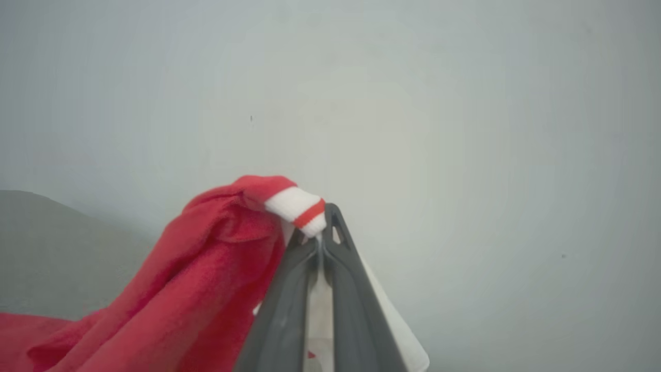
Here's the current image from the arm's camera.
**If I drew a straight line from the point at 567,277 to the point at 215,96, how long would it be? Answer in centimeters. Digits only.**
66.6

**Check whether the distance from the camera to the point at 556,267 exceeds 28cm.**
Yes

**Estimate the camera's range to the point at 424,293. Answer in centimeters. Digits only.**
44.7

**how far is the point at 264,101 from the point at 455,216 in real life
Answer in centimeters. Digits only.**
37.6

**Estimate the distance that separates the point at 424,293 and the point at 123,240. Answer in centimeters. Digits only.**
48.4

